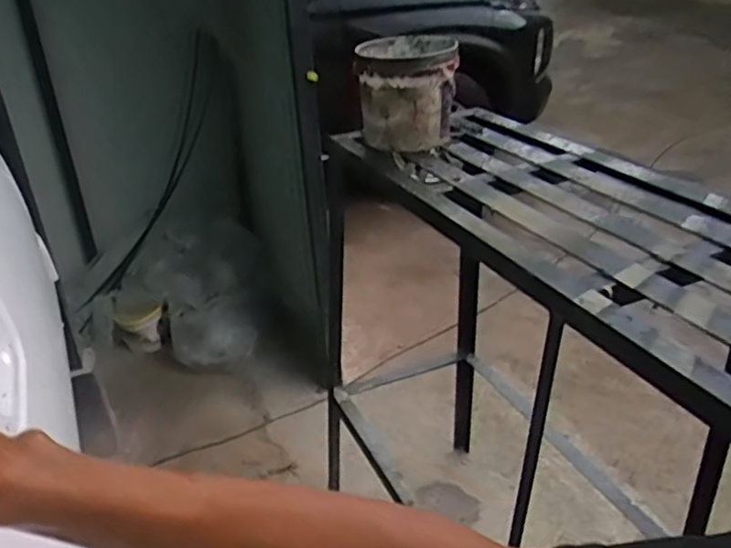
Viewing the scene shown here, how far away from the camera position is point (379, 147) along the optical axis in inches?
51.32

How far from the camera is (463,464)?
86.94 inches

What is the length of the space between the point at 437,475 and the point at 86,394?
1.201m

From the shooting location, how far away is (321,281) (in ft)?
7.554

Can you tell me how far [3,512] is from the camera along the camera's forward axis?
0.311 metres

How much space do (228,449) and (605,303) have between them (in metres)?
1.672

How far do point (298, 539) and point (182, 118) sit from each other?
259.7 centimetres

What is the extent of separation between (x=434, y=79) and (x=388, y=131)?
134 mm

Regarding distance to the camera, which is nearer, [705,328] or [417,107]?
[705,328]

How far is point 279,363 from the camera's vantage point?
2.636 metres

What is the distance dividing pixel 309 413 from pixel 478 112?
4.546 feet

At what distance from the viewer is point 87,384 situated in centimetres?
216.3

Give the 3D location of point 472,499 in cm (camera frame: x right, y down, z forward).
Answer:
(33.1, 70.4, 208.0)

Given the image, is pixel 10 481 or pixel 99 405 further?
pixel 99 405

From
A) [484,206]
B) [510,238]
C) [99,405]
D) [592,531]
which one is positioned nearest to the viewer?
[510,238]

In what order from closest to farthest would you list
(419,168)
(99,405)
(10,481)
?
(10,481)
(419,168)
(99,405)

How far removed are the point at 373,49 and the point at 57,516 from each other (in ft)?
4.010

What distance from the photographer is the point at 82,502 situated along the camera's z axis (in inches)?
12.74

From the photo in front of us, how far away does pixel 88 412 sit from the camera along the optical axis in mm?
2160

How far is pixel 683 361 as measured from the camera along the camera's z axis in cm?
70.5

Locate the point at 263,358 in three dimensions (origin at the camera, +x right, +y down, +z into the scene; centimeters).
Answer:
(-42.2, 34.6, 267.9)

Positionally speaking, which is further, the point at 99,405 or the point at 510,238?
the point at 99,405

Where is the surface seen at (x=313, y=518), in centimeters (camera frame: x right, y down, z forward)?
(-2.8, 13.0, 34.8)
